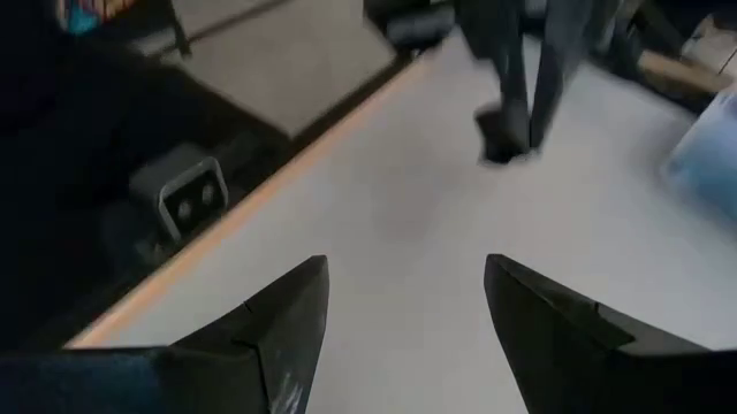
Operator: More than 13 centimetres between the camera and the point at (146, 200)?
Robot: yes
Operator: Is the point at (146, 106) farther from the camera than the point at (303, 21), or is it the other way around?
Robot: the point at (303, 21)
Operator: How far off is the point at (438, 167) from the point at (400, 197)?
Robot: 5.4 centimetres
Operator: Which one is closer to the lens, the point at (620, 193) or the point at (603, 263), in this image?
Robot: the point at (603, 263)
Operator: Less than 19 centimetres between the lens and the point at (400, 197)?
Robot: no
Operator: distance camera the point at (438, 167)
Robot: 33.1 centimetres
